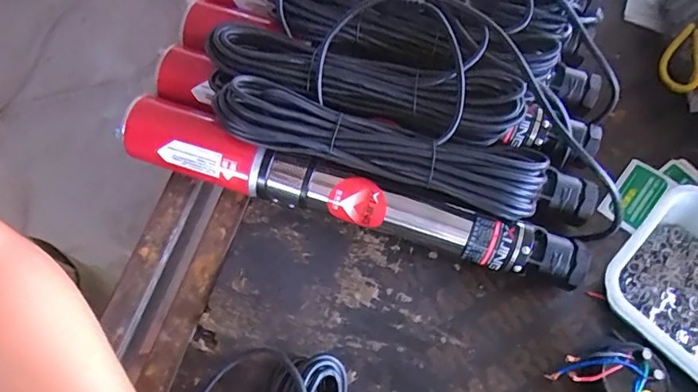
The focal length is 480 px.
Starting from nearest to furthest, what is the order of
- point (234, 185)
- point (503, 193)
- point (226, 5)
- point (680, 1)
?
point (503, 193)
point (234, 185)
point (226, 5)
point (680, 1)

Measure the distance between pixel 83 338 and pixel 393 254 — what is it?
1.089ft

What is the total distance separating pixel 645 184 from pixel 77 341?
64.5cm

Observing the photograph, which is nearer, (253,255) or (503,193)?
(503,193)

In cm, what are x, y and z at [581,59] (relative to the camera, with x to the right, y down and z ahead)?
(29.6, -17.5, 60.9)

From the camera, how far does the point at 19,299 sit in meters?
0.30

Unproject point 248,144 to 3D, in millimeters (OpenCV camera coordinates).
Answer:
(-110, -56, 524)

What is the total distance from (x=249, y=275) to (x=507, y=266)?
287 millimetres

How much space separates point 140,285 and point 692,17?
0.85m

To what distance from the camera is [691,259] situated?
55.0 cm

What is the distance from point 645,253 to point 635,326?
4.11 inches

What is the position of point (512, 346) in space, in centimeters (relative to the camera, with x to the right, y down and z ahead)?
(17.4, 16.1, 50.9)

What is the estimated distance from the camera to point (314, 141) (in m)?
0.49

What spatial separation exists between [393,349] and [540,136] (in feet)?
1.00

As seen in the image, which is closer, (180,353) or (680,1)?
(180,353)

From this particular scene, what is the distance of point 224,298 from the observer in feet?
1.73

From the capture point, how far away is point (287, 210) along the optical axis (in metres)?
0.58

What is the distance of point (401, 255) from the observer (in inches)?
21.78

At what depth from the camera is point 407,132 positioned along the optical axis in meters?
0.52

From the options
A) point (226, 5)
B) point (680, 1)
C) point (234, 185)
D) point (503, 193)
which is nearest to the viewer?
point (503, 193)

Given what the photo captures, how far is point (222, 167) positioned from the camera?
52.4cm

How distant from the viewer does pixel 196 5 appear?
1.980 feet

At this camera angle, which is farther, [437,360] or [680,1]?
[680,1]
